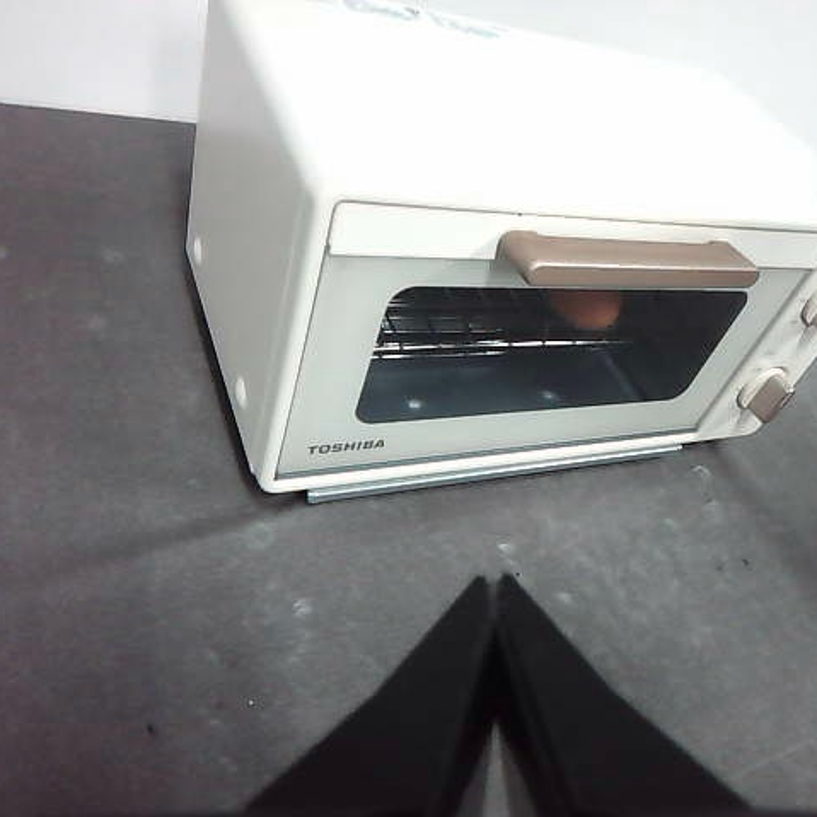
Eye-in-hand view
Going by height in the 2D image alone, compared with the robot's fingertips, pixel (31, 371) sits higher.
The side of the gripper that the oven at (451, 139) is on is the left.
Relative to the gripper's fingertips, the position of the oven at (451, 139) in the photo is higher.
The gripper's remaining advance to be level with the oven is 10.0 in.
